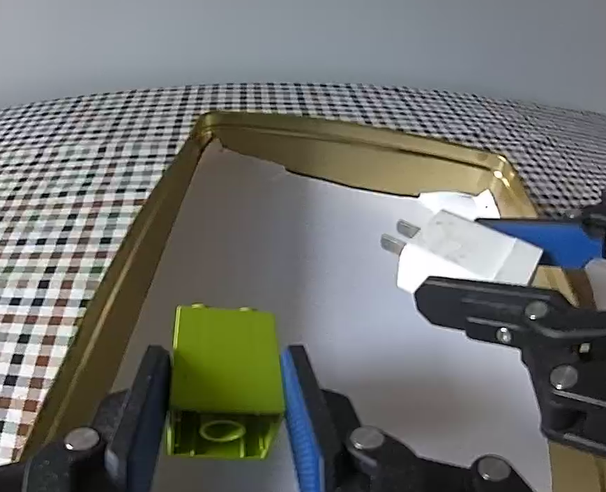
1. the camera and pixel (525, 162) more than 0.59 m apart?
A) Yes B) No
B
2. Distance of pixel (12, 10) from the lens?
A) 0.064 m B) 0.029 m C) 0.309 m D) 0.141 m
C
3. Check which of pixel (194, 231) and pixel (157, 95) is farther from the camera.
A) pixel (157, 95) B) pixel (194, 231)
A
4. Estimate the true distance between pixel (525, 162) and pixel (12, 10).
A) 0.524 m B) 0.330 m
A
